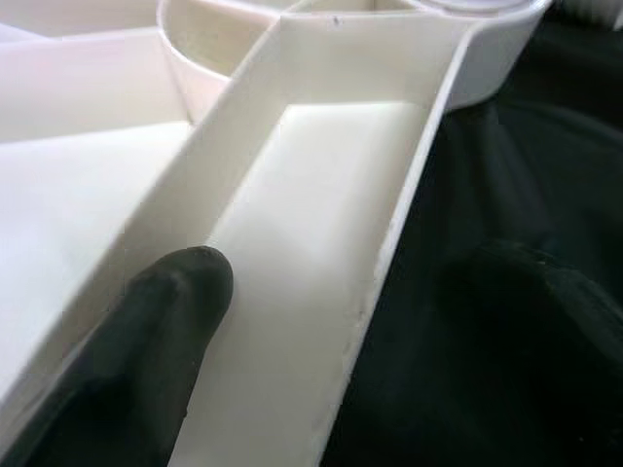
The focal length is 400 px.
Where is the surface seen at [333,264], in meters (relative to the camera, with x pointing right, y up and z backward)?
(0.005, -0.008, -0.109)

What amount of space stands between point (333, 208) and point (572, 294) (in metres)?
0.071

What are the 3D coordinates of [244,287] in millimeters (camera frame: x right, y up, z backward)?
(-20, -15, -110)

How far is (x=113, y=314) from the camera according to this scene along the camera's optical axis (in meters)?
0.064

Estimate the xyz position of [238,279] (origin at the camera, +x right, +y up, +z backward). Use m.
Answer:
(-0.022, -0.013, -0.111)

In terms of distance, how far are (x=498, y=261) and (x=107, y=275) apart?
83 millimetres

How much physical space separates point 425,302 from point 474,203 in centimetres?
3.9

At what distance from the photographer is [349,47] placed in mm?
138

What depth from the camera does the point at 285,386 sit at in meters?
0.089

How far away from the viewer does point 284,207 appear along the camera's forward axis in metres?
0.128

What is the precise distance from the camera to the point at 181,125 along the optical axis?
14.5 centimetres

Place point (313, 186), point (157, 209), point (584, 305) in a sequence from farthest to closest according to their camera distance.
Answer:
1. point (313, 186)
2. point (157, 209)
3. point (584, 305)

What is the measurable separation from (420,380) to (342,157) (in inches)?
3.11

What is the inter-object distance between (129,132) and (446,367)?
0.453 feet

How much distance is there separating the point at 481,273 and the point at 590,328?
0.091ft

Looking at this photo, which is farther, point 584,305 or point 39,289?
point 39,289

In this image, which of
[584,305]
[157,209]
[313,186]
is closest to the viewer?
[584,305]

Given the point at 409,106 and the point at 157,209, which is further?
the point at 409,106

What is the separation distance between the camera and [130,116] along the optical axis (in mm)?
151

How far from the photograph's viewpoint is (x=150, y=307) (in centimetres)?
6.5

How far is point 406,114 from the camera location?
14.2 centimetres

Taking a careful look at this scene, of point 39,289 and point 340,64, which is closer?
point 39,289

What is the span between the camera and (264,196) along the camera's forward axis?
0.131 metres
